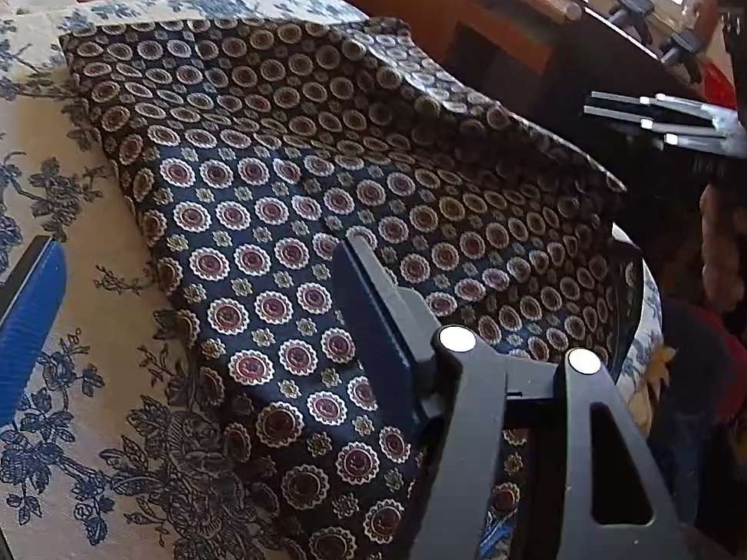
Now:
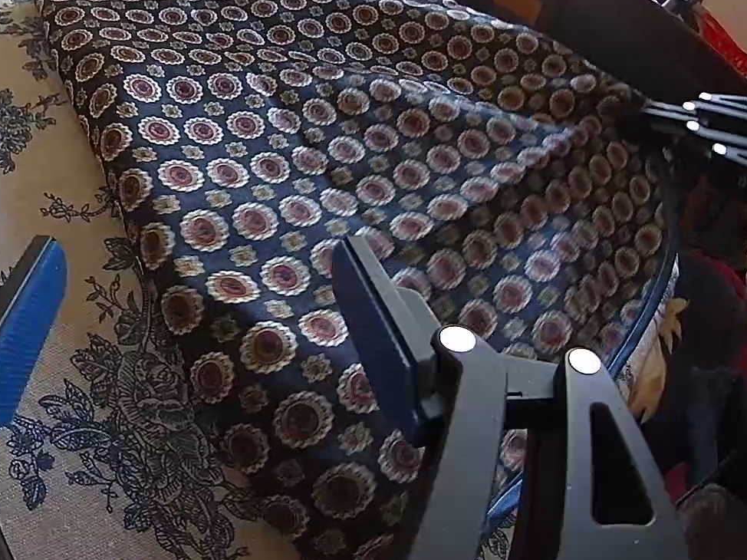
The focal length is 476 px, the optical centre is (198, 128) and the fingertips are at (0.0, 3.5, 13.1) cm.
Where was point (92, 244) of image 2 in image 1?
[142, 315]
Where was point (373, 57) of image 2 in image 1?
[390, 150]
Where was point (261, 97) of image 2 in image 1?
[286, 184]
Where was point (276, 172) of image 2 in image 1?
[297, 258]
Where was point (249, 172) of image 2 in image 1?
[272, 258]
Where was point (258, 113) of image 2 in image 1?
[283, 200]
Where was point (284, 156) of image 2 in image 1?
[305, 242]
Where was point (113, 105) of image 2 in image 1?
[151, 191]
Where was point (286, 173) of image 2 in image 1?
[306, 259]
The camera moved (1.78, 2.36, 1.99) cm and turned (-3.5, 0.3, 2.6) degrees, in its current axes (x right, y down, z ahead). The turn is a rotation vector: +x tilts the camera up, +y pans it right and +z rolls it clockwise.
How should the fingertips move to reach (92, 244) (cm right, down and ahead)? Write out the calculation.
Match in image 1: (142, 315)
Lens distortion: small
Corrected for the turn = (142, 315) rotated by (3.5, -0.3, -2.6) degrees = (148, 285)
Disparity in x = 148 - 92 = 56 px
Pixels from centre = 148 - 198 = -50 px
Depth = (focal length · move right - pixels from centre · move ahead) / disparity = (476 · 1.78 - (-50) · 1.99) / 56 = (847.28 - (-99.5)) / 56 = 946.78 / 56 = 16.9 cm
Right of the camera ≈ -3.9 cm
Down from the camera ≈ 4.3 cm
From the fingertips = (right, down, depth) - fingertips = (-3.9, 4.3, 16.9) - (0.0, 3.5, 13.1) = (-3.9, 0.8, 3.8) cm
Between the fingers? no
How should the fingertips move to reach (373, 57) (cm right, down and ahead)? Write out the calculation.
Match in image 1: (390, 150)
Lens distortion: too large to triangulate
Estimated depth ≈ 25.7 cm
Right of the camera ≈ 10.1 cm
Down from the camera ≈ -4.0 cm
From the fingertips = (right, down, depth) - fingertips = (10.1, -4.0, 25.7) - (0.0, 3.5, 13.1) = (10.1, -7.5, 12.6) cm
Between the fingers? no
